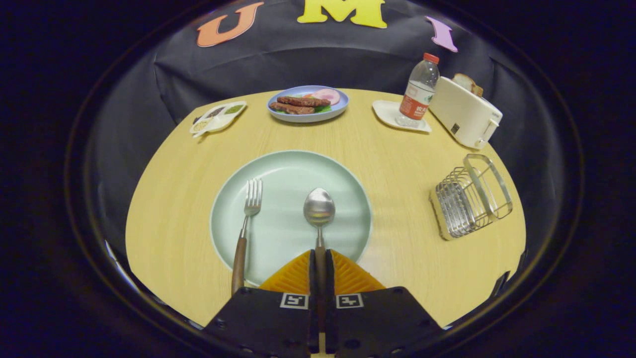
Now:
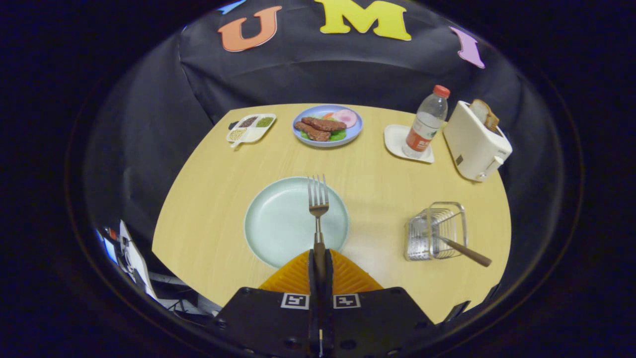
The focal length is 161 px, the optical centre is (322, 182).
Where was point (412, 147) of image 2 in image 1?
[409, 115]
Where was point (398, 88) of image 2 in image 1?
[374, 71]
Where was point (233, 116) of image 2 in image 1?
[198, 112]
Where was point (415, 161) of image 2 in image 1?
[412, 132]
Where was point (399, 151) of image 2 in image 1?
[393, 122]
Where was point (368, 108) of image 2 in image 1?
[348, 90]
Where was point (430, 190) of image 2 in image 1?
[438, 159]
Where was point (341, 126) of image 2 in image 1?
[324, 101]
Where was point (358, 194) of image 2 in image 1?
[364, 167]
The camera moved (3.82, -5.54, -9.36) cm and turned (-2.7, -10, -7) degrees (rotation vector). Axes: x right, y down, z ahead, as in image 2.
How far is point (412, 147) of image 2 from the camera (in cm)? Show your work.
Match in image 1: (409, 115)
Lens distortion: too large to triangulate
Depth ≈ 33.7 cm
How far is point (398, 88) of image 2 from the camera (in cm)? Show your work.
Match in image 1: (374, 71)
Lens distortion: too large to triangulate
Depth ≈ 47.8 cm
